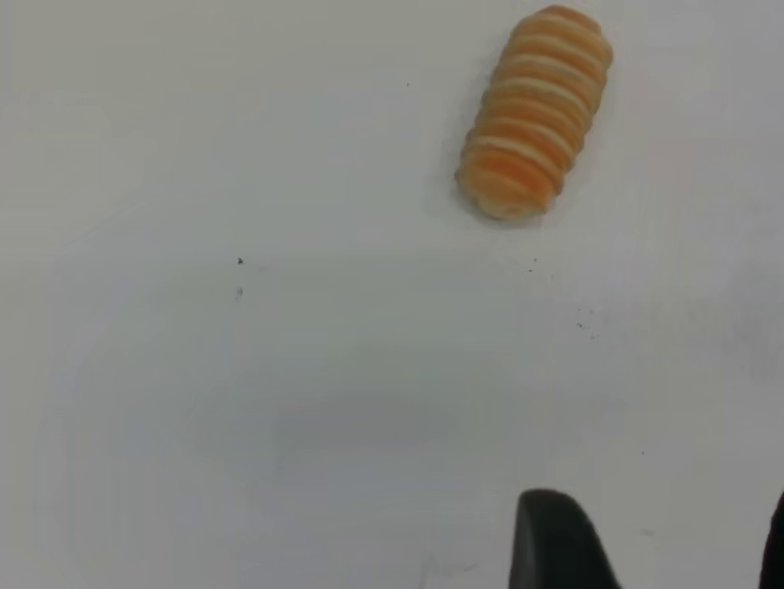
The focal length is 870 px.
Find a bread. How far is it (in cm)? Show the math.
Pixel: (541, 100)
Edge pixels: (486, 93), (585, 135)
Size in the image = sqrt((585 - 486)^2 + (135 - 93)^2) = 108 px
Actual size: about 6.2 cm
Depth = focal length * actual size / size in the image = 870 * 6.2 / 108 = 49.9 cm
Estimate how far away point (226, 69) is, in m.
0.58
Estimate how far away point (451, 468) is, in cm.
44.0
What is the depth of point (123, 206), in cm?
53.3
